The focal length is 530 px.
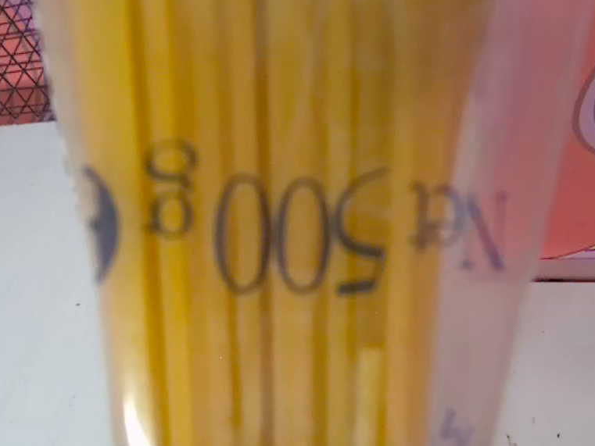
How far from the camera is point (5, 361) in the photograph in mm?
192

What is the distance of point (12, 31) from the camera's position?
0.458 m

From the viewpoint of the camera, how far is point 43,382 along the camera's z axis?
0.183 meters

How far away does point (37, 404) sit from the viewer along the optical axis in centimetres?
17.8

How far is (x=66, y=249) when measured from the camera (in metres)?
0.218

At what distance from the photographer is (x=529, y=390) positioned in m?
0.474

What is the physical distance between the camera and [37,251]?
0.728 ft

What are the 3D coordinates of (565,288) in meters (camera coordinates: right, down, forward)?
(0.257, 0.063, 0.523)

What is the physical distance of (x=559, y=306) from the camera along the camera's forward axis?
514 mm

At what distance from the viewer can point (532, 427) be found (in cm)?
45.4
